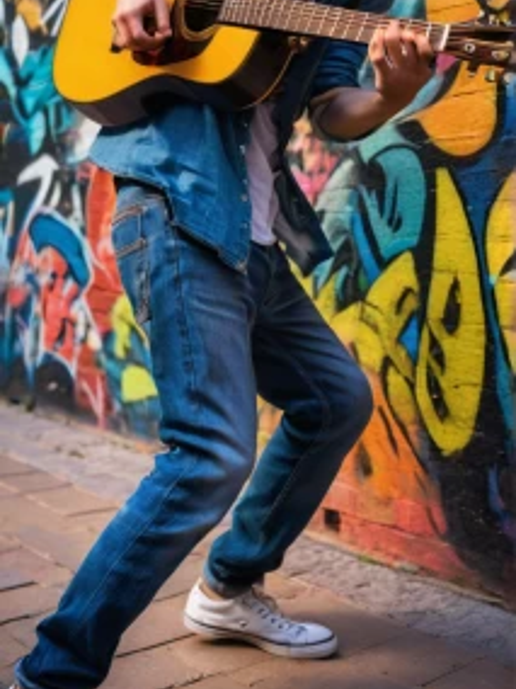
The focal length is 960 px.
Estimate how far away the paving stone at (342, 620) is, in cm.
248.9
